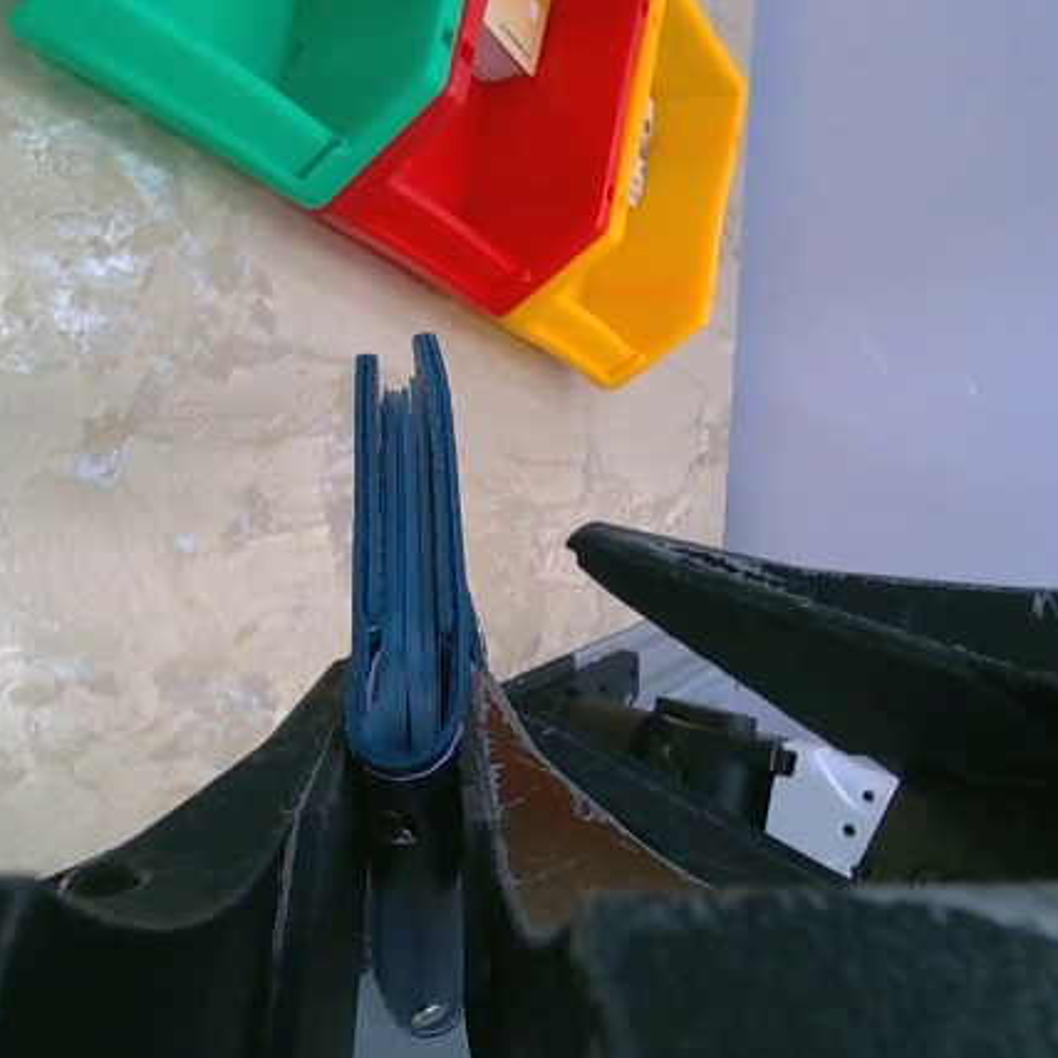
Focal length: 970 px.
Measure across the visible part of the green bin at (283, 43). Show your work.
Actual span ≈ 12.3 cm
Edges: (63, 63), (449, 63)
Span in the image = 449 - 63 = 386 px
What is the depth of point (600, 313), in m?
0.55
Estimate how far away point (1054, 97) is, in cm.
62.6
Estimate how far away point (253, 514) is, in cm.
38.8
